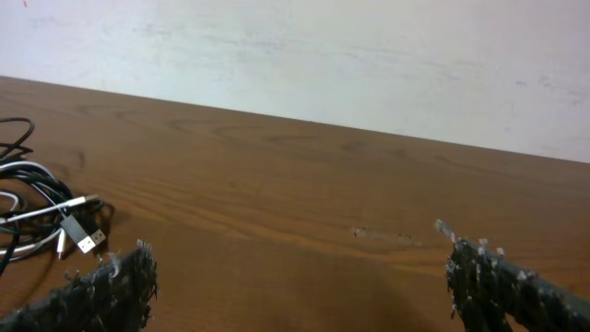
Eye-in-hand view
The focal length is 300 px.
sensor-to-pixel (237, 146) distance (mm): 505
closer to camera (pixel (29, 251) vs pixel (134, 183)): pixel (29, 251)
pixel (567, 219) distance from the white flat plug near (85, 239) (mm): 589
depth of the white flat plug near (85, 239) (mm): 286
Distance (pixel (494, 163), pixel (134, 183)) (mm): 584
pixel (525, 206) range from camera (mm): 423
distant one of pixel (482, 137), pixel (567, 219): pixel (482, 137)
